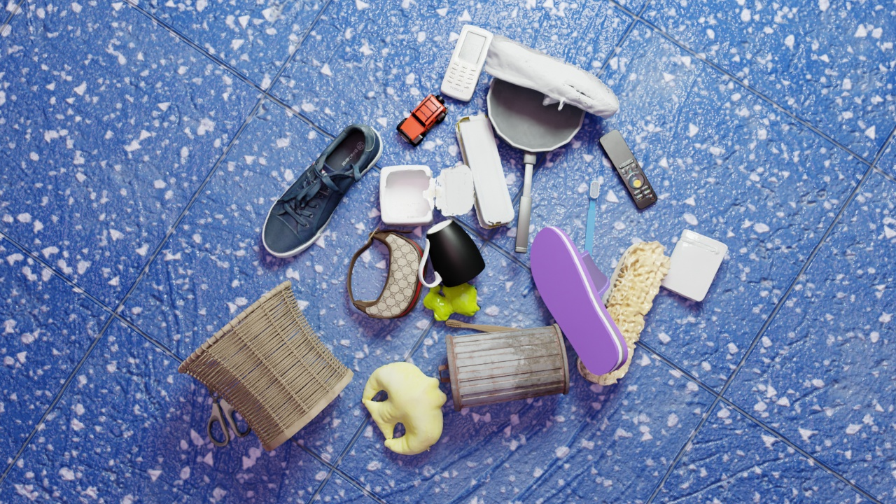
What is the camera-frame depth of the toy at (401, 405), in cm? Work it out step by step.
Edge pixels: (404, 361), (404, 454)
Physical size parallel to the image plane ≈ 16.5 cm
Apparent size = 454 − 361 = 93 px
Focal length ≈ 640 px
Depth = focal length × physical size ÷ apparent size = 640 × 16.5 ÷ 93 = 113.5 cm
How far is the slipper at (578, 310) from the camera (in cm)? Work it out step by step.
Edge pixels: (539, 231), (623, 364)
Physical size parallel to the image plane ≈ 27.1 cm
Apparent size = √((623 − 539)² + (364 − 231)²) = 157 px
Depth = focal length × physical size ÷ apparent size = 640 × 27.1 ÷ 157 = 110.5 cm
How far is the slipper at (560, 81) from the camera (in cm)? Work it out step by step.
Edge pixels: (487, 55), (618, 110)
Physical size parallel to the image plane ≈ 24.5 cm
Apparent size = √((618 − 487)² + (110 − 55)²) = 142 px
Depth = focal length × physical size ÷ apparent size = 640 × 24.5 ÷ 142 = 110.4 cm
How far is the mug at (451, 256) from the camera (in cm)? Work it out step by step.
Edge pixels: (449, 218), (449, 287)
Physical size parallel to the image plane ≈ 12.1 cm
Apparent size = 287 − 218 = 69 px
Depth = focal length × physical size ÷ apparent size = 640 × 12.1 ÷ 69 = 112.2 cm
